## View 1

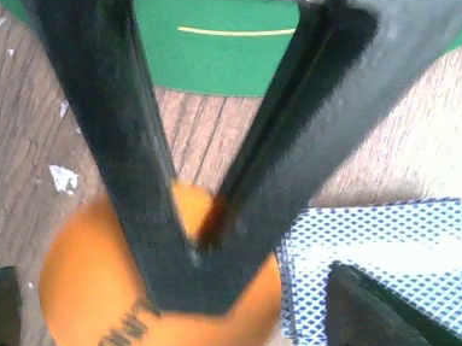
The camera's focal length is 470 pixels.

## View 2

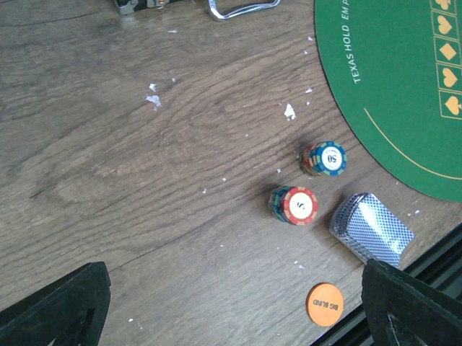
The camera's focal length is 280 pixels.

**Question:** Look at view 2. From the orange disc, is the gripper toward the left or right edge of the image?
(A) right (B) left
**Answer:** (B)

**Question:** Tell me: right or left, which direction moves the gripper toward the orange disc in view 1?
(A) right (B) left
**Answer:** (B)

